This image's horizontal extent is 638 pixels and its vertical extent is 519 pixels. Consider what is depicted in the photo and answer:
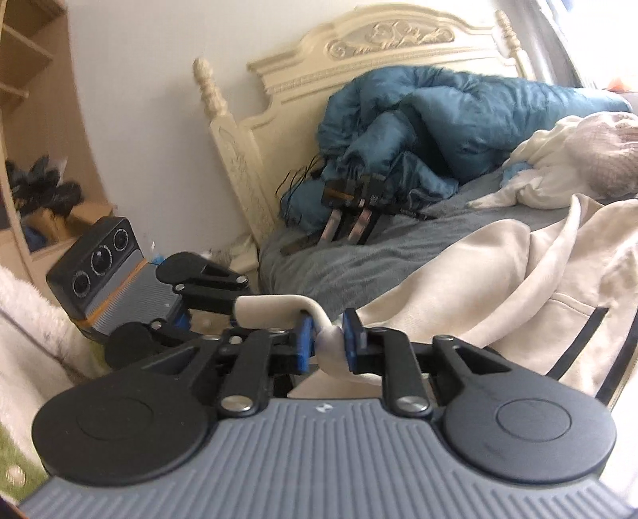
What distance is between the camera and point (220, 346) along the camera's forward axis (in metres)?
0.083

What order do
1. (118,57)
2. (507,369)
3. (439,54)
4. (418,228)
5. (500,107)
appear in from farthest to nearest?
(439,54) → (118,57) → (500,107) → (418,228) → (507,369)

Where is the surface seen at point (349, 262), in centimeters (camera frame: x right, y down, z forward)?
(5.2, 2.4, 56.4)

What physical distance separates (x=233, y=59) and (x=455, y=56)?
1.102 meters

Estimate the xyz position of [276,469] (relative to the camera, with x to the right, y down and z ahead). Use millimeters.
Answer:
(-8, 39, 42)

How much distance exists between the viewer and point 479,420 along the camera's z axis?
4.9 cm

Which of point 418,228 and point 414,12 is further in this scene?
point 414,12

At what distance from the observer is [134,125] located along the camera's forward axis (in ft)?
3.411

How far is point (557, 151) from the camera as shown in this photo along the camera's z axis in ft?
1.575

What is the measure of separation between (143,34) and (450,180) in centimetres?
145.3

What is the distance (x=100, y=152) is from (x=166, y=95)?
41.4cm

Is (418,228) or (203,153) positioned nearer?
(418,228)

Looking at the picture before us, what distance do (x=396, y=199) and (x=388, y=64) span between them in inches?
31.21

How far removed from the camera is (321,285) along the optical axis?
1.749ft

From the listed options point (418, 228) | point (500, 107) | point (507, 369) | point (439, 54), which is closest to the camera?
point (507, 369)

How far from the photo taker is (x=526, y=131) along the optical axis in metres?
0.744

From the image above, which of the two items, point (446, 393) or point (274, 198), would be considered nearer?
point (446, 393)

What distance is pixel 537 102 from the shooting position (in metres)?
0.737

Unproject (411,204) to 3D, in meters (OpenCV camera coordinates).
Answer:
(0.236, -0.123, 0.761)

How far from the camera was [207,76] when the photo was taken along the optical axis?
1.002 m

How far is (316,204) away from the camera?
3.033ft

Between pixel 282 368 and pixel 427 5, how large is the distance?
180.4cm

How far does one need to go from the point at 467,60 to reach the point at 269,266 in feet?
4.768
